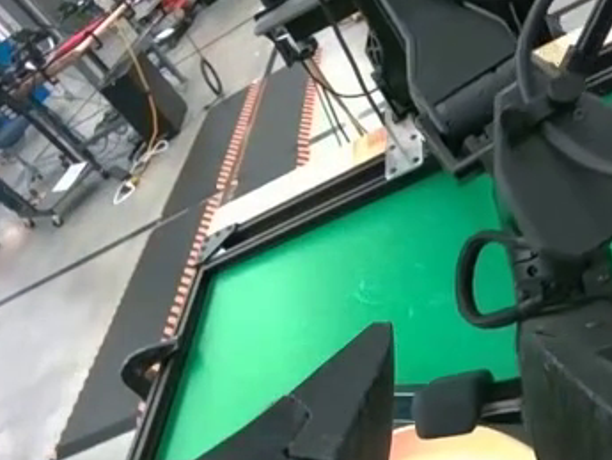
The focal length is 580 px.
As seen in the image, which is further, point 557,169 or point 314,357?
point 314,357

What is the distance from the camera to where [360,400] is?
7.2 centimetres

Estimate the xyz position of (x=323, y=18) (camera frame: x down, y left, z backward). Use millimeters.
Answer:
(-418, -39, -1158)

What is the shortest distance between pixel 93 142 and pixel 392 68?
5552mm

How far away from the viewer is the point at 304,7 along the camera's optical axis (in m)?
1.137

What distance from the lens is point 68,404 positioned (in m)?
2.904

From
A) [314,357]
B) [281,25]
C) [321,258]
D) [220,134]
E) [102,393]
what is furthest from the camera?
[220,134]

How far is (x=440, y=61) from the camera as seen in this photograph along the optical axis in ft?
1.059

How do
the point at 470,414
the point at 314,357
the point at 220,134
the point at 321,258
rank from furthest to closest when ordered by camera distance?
1. the point at 220,134
2. the point at 321,258
3. the point at 314,357
4. the point at 470,414

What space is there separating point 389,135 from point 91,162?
196.69 inches

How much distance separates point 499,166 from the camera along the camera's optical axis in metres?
0.237

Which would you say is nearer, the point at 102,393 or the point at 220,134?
the point at 102,393

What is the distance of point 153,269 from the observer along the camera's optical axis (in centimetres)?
346.5

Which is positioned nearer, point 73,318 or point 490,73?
point 490,73

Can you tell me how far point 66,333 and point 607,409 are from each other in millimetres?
3776

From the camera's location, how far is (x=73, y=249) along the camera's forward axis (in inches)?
178.07

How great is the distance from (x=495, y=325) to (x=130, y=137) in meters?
5.657

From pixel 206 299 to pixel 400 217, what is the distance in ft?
0.979

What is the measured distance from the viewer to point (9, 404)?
10.771ft

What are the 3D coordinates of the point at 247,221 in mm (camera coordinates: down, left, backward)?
(-13, 83, -891)

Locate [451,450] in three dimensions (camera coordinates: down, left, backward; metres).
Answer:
(0.151, -0.100, -0.379)

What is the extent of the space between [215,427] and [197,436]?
0.077 ft

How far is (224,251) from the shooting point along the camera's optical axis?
0.862 metres
